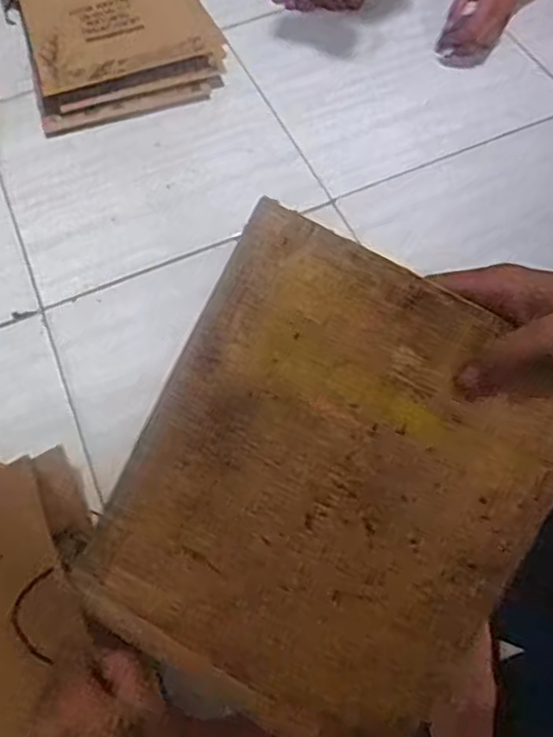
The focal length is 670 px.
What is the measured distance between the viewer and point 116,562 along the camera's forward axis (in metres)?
0.446

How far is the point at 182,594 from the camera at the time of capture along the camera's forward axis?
0.441m

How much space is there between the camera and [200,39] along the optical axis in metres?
1.007

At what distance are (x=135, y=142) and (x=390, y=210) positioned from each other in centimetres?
37.5

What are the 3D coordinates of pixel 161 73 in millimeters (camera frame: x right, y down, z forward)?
(-171, -439, 967)

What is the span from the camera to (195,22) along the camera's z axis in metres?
1.048

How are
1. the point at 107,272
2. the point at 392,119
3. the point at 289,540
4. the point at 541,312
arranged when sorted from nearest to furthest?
the point at 541,312 → the point at 289,540 → the point at 107,272 → the point at 392,119

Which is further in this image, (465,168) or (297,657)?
(465,168)

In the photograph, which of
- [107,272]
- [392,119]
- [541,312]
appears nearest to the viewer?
[541,312]

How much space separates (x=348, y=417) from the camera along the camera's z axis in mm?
408

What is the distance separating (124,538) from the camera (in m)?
0.442

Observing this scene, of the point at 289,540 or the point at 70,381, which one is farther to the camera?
the point at 70,381

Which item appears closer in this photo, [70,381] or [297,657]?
[297,657]

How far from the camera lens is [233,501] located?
428 mm

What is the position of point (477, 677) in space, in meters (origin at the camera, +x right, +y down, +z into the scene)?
(0.150, 0.231, 0.531)

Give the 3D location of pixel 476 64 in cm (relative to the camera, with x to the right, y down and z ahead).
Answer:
(31.0, -47.2, 102.2)

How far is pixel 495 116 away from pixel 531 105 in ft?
0.193

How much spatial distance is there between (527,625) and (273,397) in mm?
293

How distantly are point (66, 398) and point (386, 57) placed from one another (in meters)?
0.718

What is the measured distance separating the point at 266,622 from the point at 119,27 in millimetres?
942

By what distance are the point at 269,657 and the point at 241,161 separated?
2.227ft

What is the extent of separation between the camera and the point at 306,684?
17.22 inches

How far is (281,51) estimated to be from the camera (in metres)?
1.042
